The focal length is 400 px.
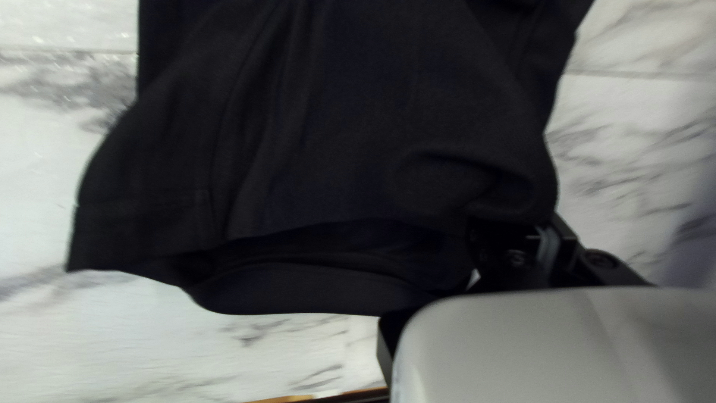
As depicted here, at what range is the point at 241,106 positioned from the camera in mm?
203

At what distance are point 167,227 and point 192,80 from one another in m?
0.08

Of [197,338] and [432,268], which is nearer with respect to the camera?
[432,268]

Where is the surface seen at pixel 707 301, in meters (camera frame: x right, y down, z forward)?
(0.070, 0.019, 0.076)

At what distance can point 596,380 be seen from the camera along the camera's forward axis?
6.1cm

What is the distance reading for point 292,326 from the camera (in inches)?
11.95

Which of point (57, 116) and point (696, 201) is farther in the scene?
point (696, 201)

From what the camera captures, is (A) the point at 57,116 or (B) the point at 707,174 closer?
(A) the point at 57,116

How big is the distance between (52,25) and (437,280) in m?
0.26

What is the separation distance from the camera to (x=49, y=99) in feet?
0.67

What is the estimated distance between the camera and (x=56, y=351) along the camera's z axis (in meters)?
0.26

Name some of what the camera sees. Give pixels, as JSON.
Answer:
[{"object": "cloth", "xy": [336, 150]}]

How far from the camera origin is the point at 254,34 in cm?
19.5

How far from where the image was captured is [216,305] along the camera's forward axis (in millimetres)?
251

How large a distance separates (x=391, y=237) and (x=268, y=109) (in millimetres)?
121

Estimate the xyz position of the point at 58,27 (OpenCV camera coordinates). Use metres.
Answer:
(-0.143, -0.086, 0.193)

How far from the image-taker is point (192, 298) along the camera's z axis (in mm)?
246

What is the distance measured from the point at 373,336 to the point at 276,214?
167 millimetres
